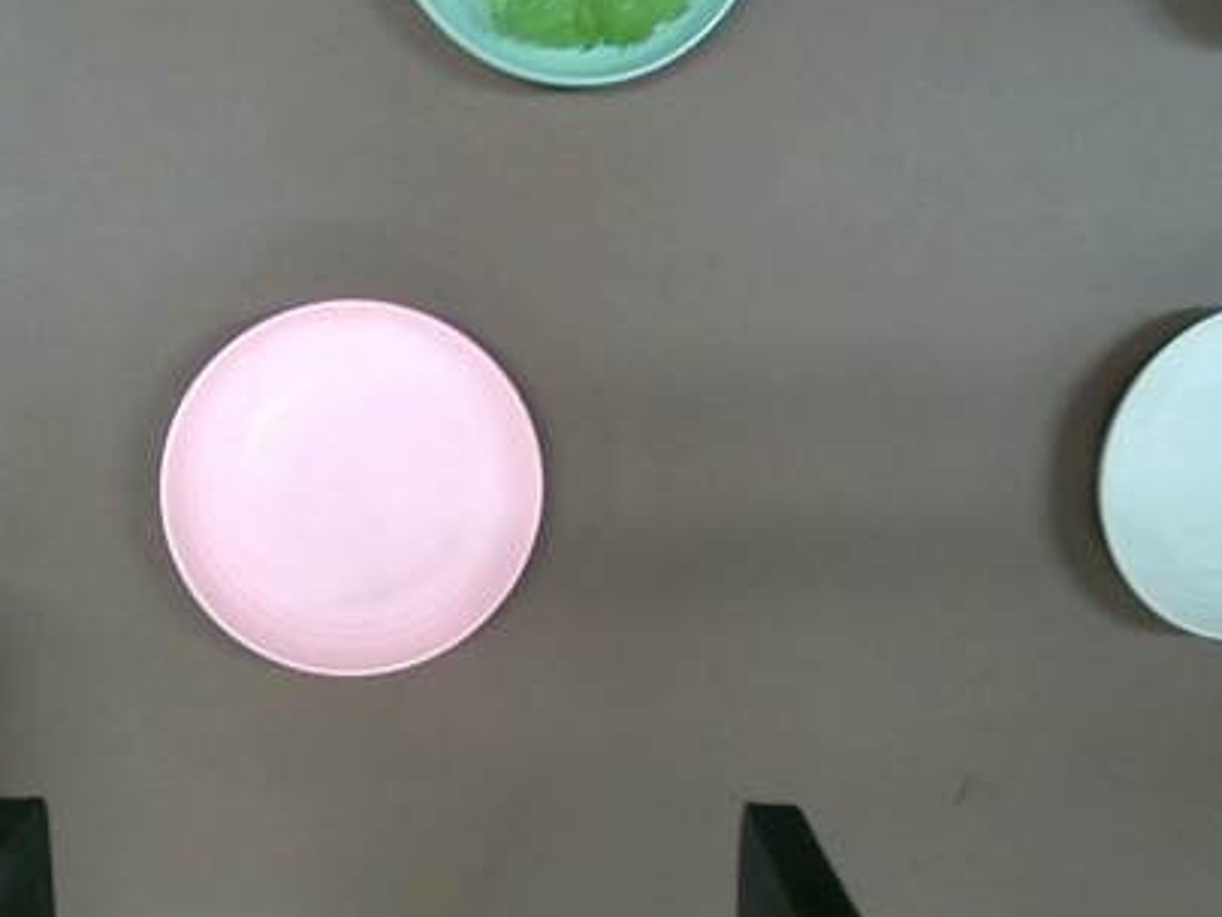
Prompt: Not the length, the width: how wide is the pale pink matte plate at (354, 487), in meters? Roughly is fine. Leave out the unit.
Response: 0.20

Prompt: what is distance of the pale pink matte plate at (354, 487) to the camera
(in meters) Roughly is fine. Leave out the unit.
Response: 0.64

